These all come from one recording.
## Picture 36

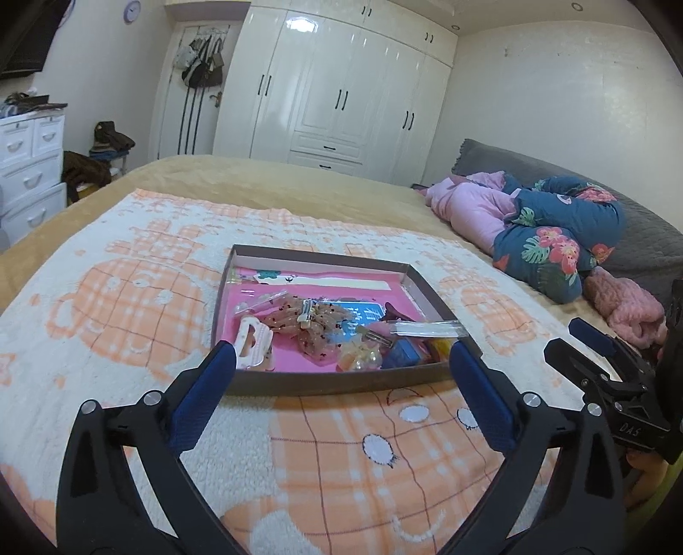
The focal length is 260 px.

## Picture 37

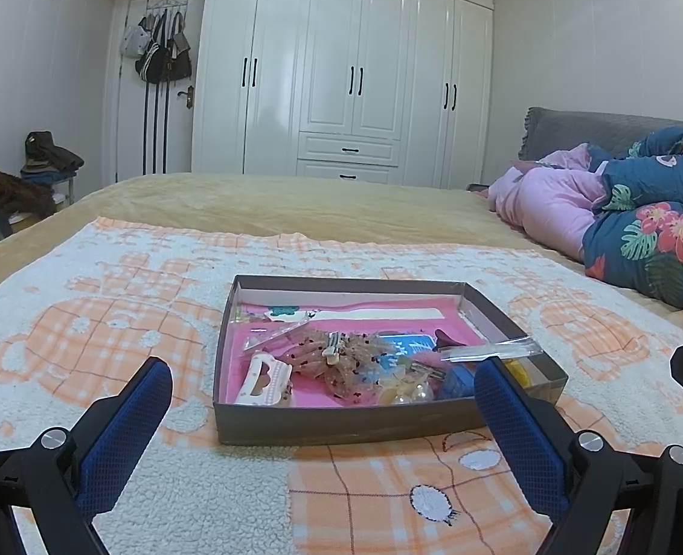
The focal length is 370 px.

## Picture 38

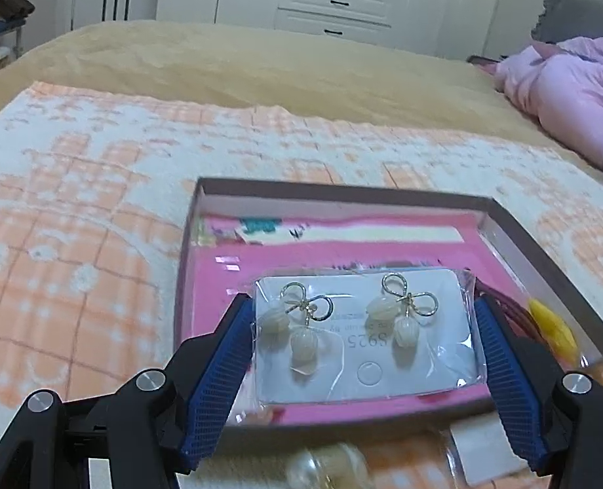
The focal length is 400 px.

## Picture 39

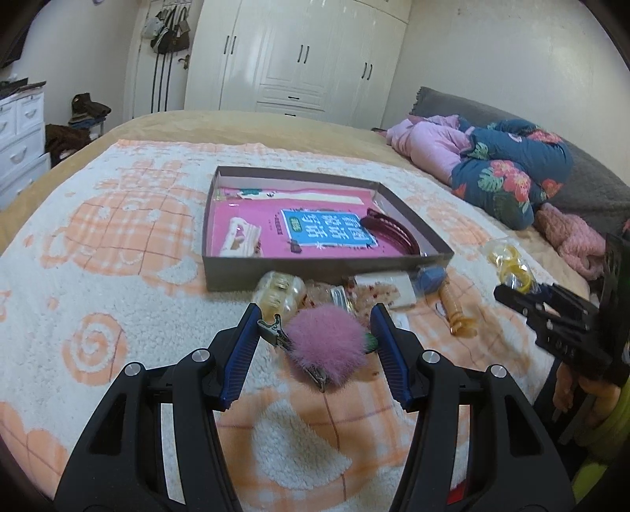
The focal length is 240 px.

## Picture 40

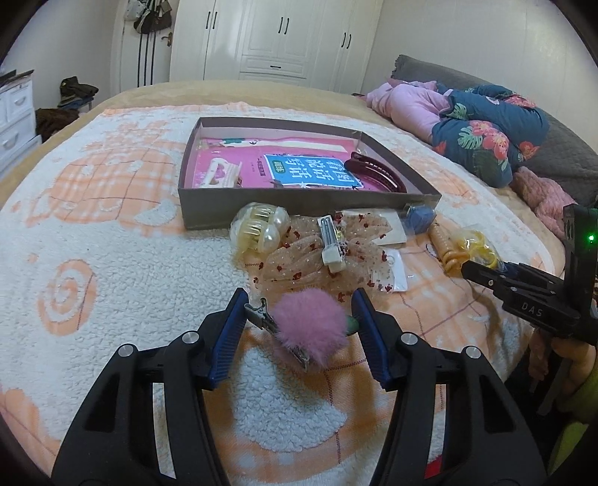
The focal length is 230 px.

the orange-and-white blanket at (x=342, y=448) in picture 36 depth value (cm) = 18
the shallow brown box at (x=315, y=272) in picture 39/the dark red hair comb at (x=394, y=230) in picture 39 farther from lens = dark red hair comb
